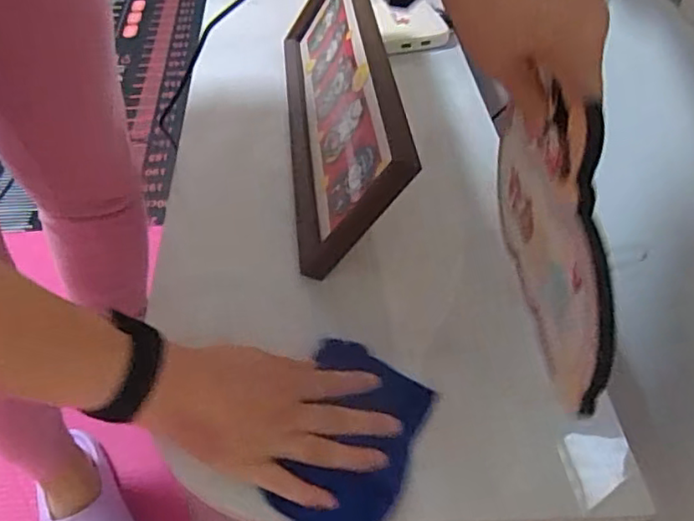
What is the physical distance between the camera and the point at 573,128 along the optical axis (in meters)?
0.316

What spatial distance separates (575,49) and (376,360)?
0.269m

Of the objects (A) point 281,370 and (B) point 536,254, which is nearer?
(B) point 536,254

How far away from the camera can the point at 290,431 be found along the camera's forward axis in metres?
0.427

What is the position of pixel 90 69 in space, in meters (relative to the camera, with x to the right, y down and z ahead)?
(-0.238, -0.178, 0.536)

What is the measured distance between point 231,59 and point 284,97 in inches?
3.78

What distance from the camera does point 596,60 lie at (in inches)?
12.54

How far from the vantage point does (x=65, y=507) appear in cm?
73.6

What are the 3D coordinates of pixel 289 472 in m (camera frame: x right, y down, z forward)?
(-0.039, 0.140, 0.413)

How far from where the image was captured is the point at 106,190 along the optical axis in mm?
570

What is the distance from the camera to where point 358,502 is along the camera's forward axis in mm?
409

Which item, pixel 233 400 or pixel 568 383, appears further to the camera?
pixel 233 400

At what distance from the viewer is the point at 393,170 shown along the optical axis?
46.8cm

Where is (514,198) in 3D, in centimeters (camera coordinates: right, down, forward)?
(12.1, -4.6, 45.1)

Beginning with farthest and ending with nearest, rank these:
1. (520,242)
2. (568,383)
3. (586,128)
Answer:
(520,242) > (568,383) > (586,128)

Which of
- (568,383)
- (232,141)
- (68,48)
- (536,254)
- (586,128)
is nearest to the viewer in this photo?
(586,128)

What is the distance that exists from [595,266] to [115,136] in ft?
1.501

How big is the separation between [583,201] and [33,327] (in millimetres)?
297

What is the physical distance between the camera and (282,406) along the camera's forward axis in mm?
436

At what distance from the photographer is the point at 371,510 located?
40.7cm

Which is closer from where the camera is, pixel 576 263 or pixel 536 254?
pixel 576 263

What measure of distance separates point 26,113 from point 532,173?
42.9 centimetres

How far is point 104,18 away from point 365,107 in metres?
0.256
